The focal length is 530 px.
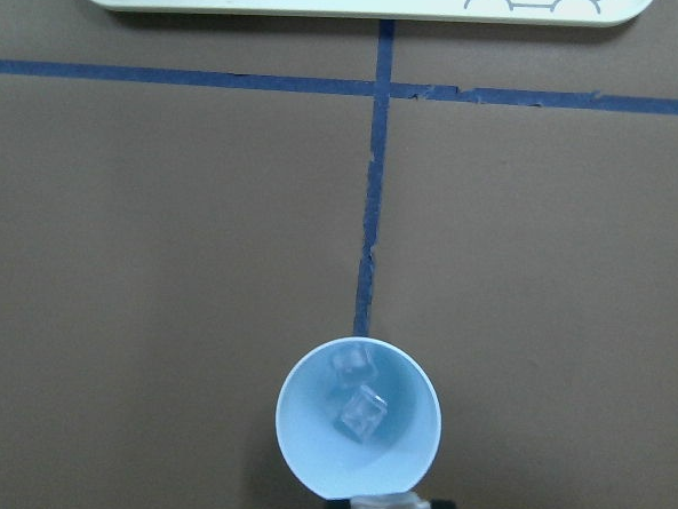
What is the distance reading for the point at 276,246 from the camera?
34.1 centimetres

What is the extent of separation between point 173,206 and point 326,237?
10.3 cm

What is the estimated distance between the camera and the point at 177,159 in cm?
34.9

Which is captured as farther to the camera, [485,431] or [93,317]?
[93,317]

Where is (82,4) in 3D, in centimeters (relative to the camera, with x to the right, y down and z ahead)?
(-17.5, -17.1, 36.0)

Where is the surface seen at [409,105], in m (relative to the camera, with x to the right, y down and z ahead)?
(0.046, -0.096, 0.338)

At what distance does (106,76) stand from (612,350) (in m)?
0.370

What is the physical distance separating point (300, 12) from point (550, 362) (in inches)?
10.67

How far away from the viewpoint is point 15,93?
0.361m

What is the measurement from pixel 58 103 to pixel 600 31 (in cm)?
35.8

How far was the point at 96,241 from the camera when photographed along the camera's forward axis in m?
0.351

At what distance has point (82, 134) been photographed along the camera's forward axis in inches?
14.00

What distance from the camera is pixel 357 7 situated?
0.336 meters

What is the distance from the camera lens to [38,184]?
14.04 inches

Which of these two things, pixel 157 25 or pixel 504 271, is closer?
pixel 504 271

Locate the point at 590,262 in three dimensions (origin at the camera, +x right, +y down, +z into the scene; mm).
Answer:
(155, 5, 323)

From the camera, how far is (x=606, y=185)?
1.065 feet

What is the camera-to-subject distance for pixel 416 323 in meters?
0.331

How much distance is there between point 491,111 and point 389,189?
0.081 metres

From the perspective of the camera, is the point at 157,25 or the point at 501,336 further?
the point at 157,25

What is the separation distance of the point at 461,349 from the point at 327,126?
0.542ft
